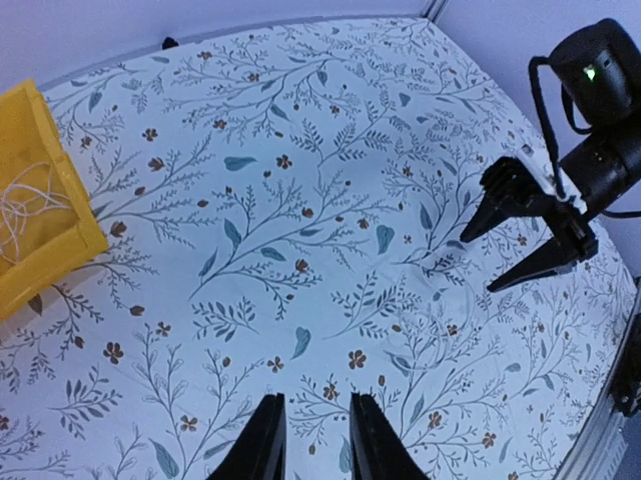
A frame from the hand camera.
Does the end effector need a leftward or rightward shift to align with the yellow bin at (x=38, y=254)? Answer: left
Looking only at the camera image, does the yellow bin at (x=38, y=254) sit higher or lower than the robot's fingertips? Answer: higher
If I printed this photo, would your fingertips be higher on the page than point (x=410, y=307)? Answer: no
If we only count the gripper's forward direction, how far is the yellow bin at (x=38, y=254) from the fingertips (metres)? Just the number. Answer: 0.104
